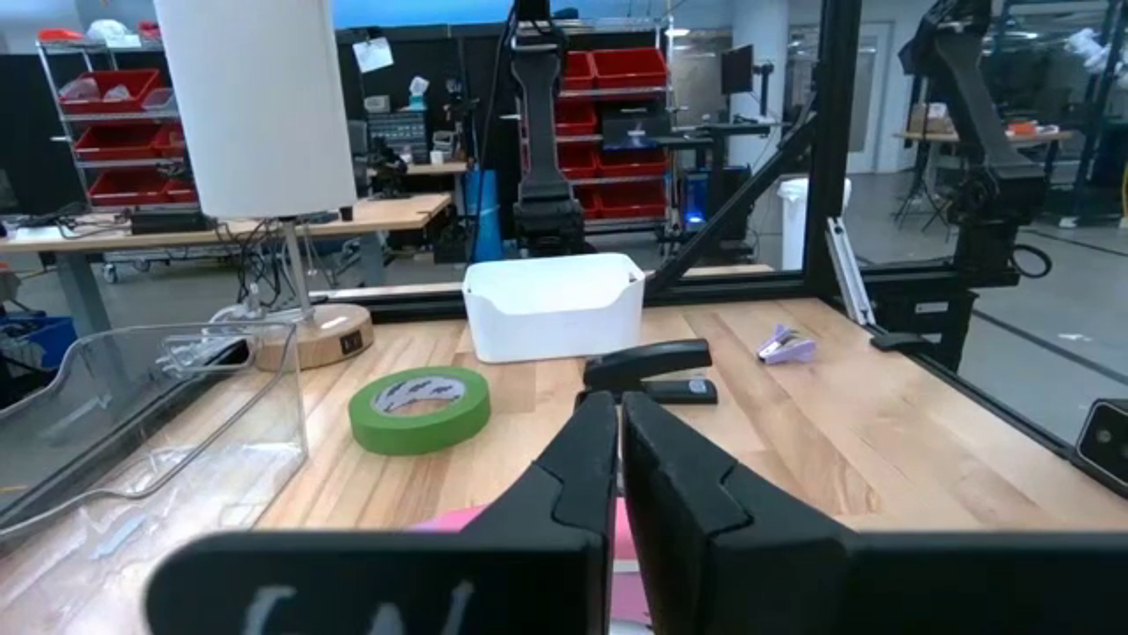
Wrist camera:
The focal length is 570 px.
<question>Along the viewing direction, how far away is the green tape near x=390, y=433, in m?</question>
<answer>0.450 meters</answer>
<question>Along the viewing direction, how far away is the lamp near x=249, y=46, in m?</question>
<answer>0.521 meters</answer>
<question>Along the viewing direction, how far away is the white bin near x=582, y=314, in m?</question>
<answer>0.601 meters</answer>
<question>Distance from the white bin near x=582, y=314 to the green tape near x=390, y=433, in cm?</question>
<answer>23.7 centimeters</answer>
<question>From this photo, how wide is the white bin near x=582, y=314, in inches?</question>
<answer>7.3 inches</answer>
